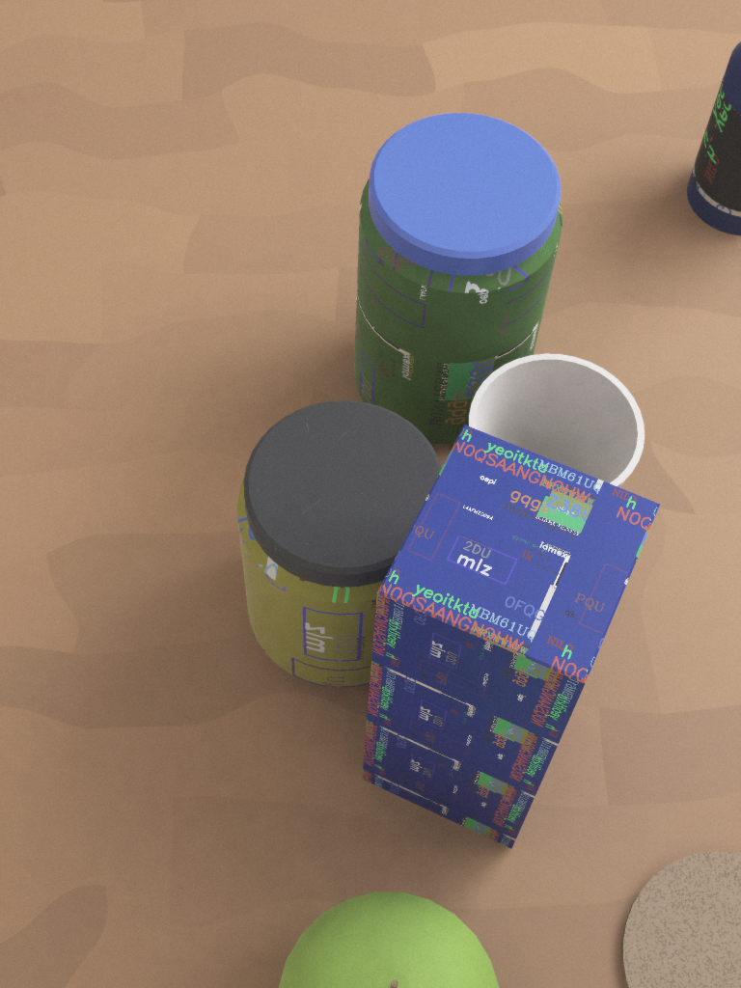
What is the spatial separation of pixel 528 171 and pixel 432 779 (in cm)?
25.6

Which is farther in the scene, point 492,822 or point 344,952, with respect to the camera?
point 492,822

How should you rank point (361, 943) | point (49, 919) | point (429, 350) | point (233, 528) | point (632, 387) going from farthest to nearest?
point (632, 387) → point (233, 528) → point (429, 350) → point (49, 919) → point (361, 943)

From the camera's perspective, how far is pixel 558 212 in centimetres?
59.4

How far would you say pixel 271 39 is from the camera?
0.82m

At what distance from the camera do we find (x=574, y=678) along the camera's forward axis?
42.3 cm

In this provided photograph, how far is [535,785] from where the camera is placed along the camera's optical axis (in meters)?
0.51

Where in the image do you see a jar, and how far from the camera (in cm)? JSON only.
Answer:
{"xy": [328, 532], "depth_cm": 52.9}

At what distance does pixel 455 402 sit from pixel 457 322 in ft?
0.20

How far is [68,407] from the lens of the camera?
2.261 ft

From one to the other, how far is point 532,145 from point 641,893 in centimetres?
31.9

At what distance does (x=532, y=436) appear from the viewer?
656 mm

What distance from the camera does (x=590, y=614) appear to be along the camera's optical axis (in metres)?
0.43

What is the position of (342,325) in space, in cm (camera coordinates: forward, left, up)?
(71.9, 1.5, 8.8)

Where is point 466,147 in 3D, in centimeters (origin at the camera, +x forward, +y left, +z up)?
(58.8, -4.1, 14.8)

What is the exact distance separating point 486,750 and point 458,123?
0.882ft

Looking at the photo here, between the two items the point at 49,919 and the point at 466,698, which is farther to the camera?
the point at 49,919

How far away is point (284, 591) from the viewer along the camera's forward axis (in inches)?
21.40
